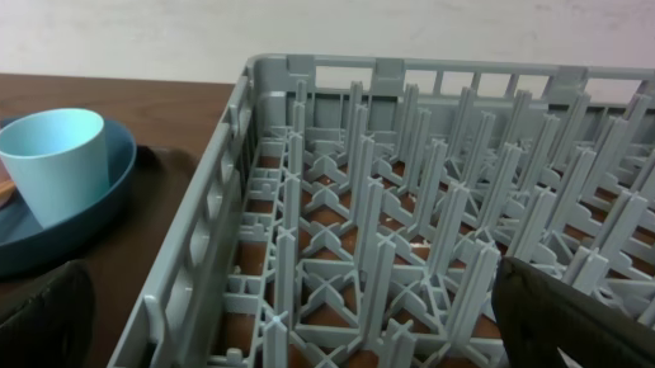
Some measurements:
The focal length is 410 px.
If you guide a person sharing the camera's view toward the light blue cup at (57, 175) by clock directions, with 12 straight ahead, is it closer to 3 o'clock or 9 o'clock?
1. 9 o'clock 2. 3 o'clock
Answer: 1.
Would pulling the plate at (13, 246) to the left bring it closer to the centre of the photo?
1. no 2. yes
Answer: 1.
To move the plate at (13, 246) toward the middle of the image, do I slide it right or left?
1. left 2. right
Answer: 2.
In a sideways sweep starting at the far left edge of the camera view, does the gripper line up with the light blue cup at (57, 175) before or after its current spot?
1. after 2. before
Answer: 2.
